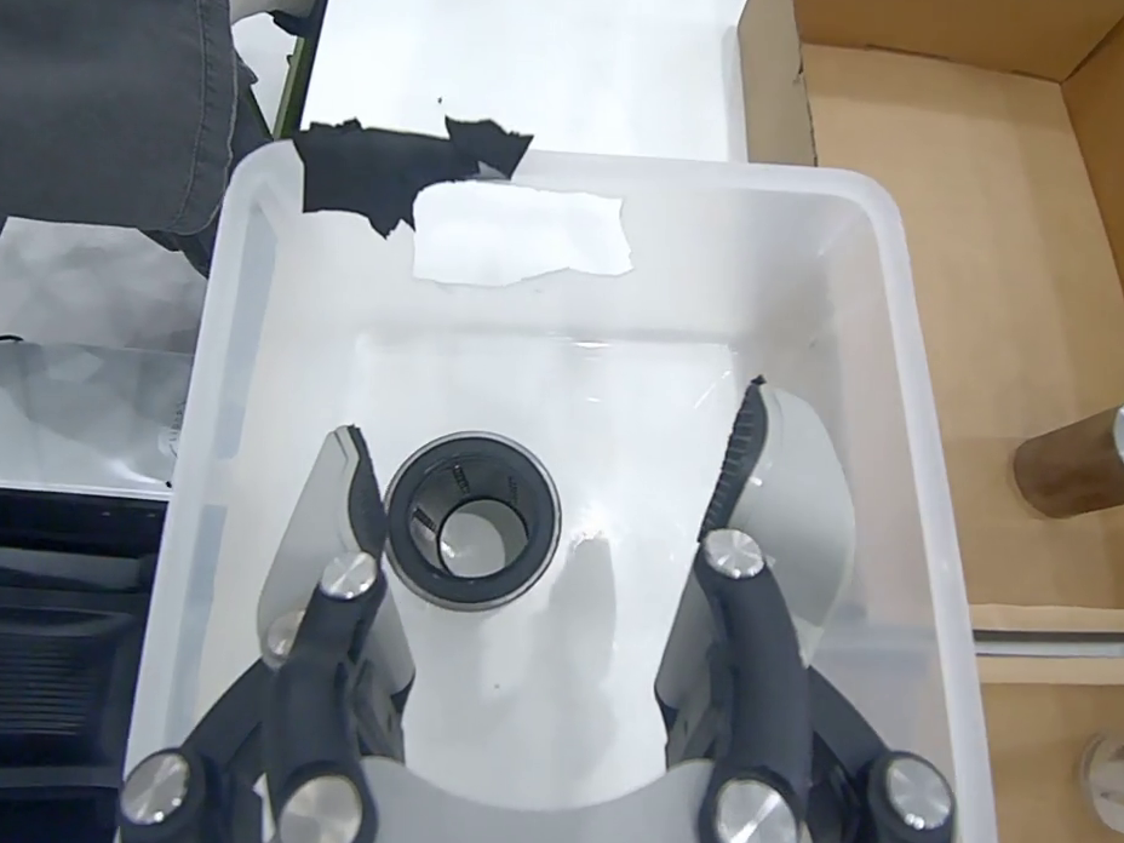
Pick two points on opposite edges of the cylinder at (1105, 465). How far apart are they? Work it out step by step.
Physical size ≈ 3.7 cm
Opposite edges: (1095, 414), (1114, 507)
Size in the image = √((1114 - 1095)² + (507 - 414)²) = 95 px
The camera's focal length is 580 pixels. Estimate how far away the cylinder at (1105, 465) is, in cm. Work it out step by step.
Depth = focal length · physical size / size in the image = 580 · 3.7 / 95 = 22.6 cm
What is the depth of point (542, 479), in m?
0.169
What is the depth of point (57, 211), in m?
0.287
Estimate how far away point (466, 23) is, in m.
0.311
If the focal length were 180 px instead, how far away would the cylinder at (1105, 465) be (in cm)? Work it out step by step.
Depth = focal length · physical size / size in the image = 180 · 3.7 / 95 = 7.0 cm
